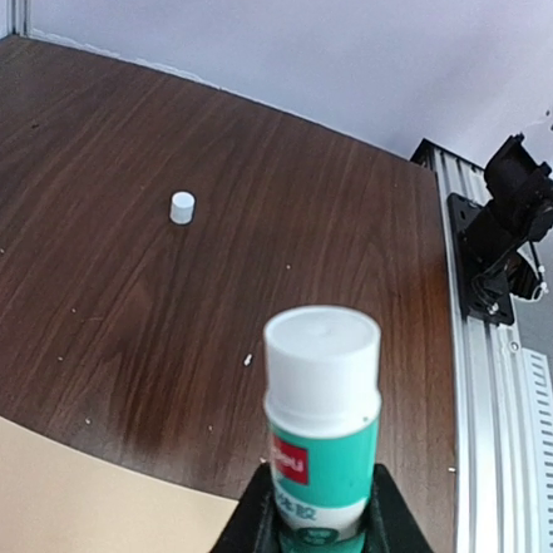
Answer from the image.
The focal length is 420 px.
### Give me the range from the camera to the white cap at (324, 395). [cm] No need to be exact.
6 centimetres

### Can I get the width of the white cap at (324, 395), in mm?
17 millimetres

